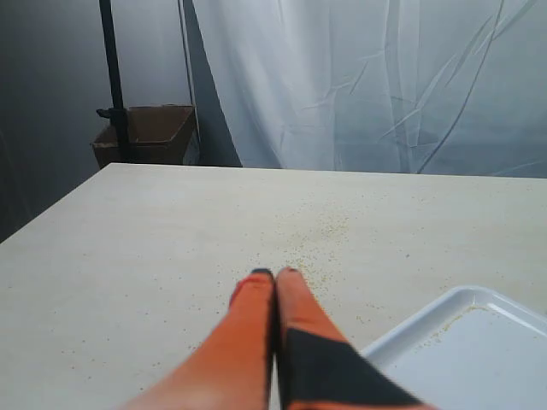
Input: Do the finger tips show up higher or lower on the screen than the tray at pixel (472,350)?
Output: Higher
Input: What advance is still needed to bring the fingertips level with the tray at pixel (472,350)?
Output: 0.179m
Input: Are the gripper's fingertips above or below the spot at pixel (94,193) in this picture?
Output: Below
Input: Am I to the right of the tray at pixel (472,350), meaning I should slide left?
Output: No
